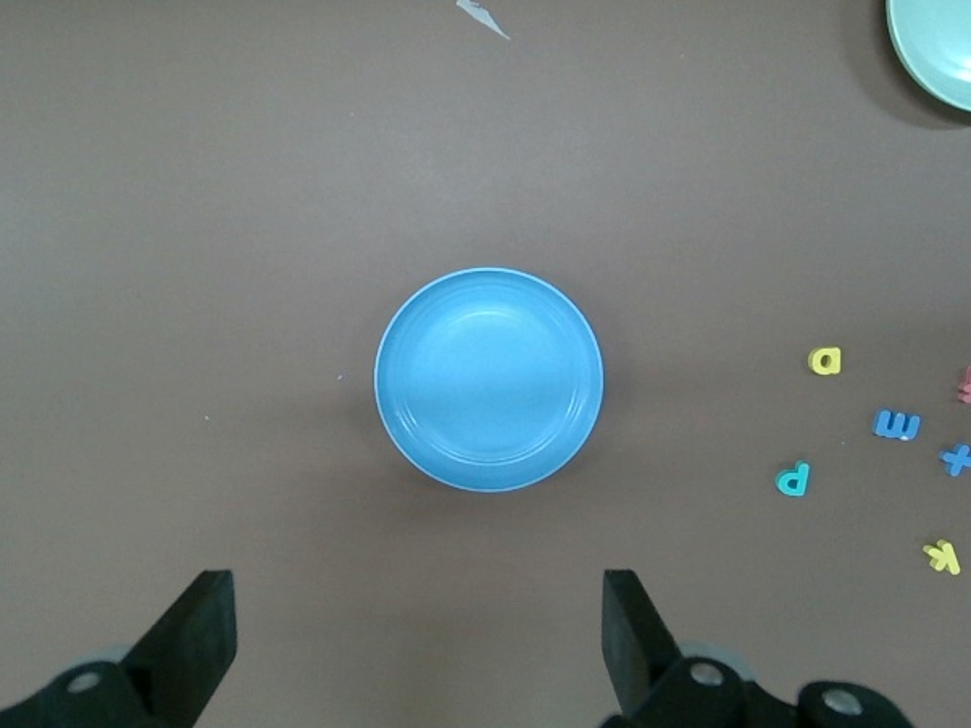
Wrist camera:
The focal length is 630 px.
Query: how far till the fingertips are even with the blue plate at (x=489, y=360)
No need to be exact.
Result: 39cm ahead.
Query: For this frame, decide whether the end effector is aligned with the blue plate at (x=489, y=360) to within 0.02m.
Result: no
